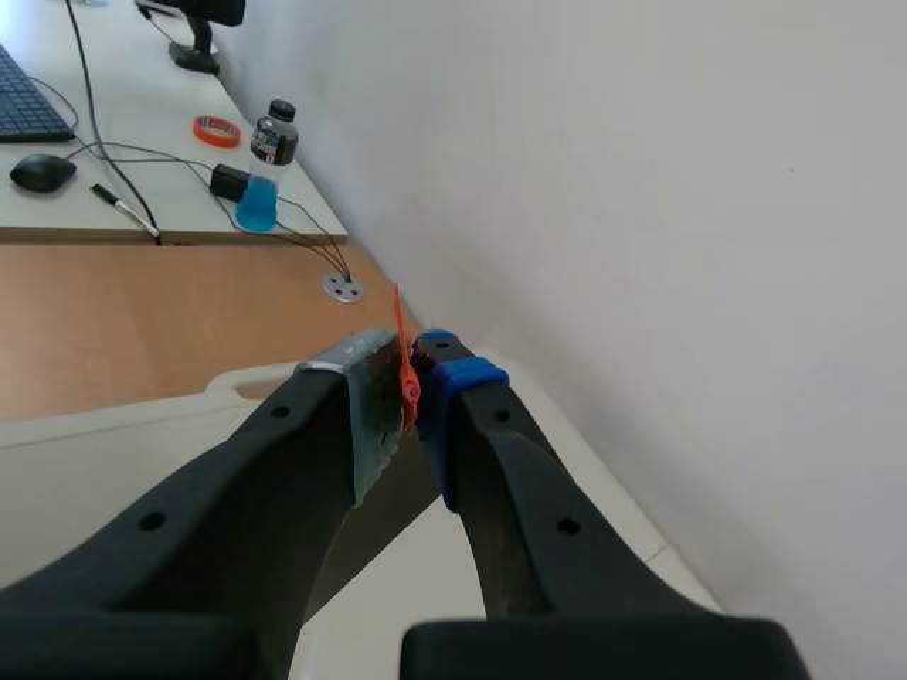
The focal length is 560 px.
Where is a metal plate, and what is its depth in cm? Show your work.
Pixel: (345, 291)
Endpoints: (322, 283), (363, 294)
Span in the image = √((363 − 322)² + (294 − 283)²) = 42 px
Real span ≈ 7.4 cm
Depth = focal length × real span / span in the image = 560 × 7.4 / 42 = 98.7 cm
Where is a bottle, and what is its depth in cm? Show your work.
Pixel: (275, 138)
Endpoints: (250, 229), (285, 102)
Span in the image = √((285 − 250)² + (229 − 102)²) = 132 px
Real span ≈ 22.3 cm
Depth = focal length × real span / span in the image = 560 × 22.3 / 132 = 94.6 cm
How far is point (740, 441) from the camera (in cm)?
61.7
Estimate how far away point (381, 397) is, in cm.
11.8
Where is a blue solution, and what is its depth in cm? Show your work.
Pixel: (257, 208)
Endpoints: (250, 229), (267, 180)
Span in the image = √((267 − 250)² + (229 − 180)²) = 52 px
Real span ≈ 9.0 cm
Depth = focal length × real span / span in the image = 560 × 9.0 / 52 = 96.9 cm
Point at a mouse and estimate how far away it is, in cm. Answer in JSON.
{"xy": [43, 173], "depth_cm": 80.6}
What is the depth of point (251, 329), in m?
0.83
